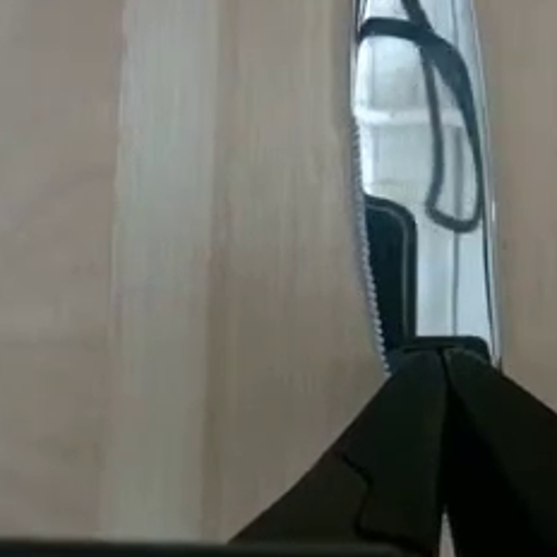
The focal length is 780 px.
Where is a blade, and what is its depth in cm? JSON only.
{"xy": [416, 104], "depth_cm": 9.1}
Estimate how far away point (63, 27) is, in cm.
9.4
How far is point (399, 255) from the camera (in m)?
0.090
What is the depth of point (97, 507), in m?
0.094
